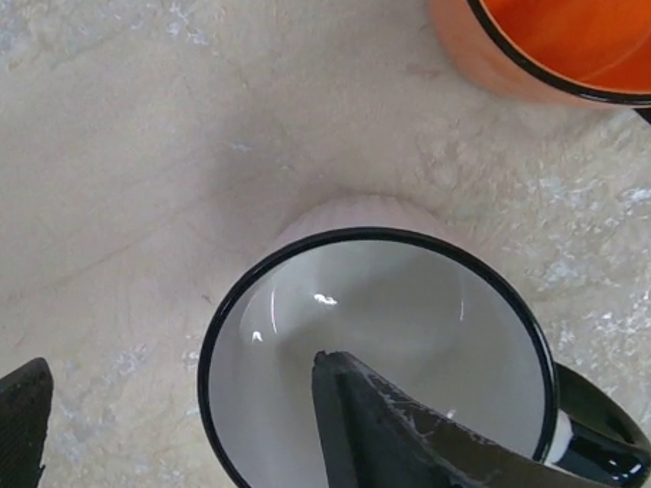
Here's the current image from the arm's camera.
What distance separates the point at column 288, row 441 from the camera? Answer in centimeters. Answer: 18.4 centimeters
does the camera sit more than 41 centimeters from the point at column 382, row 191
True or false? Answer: false
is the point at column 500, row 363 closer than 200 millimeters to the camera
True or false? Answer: true
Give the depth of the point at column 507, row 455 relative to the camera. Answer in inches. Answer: 3.5 inches
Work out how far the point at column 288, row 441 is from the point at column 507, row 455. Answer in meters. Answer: 0.107 meters
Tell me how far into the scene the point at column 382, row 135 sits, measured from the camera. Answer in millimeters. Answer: 240 millimeters
